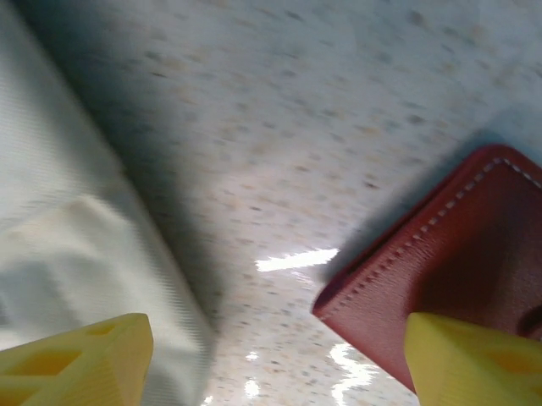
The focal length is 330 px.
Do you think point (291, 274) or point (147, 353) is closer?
point (147, 353)

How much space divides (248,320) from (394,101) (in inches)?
4.13

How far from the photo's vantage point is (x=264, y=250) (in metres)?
0.125

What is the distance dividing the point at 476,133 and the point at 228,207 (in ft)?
0.264

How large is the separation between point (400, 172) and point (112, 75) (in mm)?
100

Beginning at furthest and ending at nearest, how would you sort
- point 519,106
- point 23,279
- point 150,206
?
point 150,206, point 23,279, point 519,106

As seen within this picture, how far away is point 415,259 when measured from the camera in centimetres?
9.5

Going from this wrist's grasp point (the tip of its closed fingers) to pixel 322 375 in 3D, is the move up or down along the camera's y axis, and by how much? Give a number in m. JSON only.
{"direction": "down", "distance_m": 0.039}

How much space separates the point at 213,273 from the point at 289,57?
0.088m

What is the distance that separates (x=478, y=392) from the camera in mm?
61

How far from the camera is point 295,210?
113mm

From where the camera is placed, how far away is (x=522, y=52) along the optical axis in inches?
2.98

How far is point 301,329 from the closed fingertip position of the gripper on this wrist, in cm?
4.7

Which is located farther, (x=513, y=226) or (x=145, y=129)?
(x=145, y=129)

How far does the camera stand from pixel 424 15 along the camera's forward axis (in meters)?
0.079

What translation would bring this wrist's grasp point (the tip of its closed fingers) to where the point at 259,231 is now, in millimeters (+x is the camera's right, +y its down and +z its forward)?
(-6, -25, 28)

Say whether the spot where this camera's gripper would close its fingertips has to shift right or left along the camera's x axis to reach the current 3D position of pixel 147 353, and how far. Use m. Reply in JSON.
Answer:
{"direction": "left", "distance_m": 0.036}

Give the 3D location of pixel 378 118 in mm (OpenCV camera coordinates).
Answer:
(30, -24, 92)

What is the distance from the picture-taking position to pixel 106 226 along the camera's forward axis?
102 mm

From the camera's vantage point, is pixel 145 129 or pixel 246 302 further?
pixel 246 302

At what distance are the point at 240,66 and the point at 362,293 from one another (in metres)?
0.079

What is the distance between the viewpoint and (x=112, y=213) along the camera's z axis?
0.328 feet

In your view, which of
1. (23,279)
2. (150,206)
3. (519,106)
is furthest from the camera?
(150,206)

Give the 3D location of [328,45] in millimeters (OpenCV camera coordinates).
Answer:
(15, -43, 88)

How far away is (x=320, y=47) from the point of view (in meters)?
0.089

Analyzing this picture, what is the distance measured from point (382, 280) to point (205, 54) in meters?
0.087

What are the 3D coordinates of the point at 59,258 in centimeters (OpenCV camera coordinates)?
(-6.7, 1.6, 10.4)
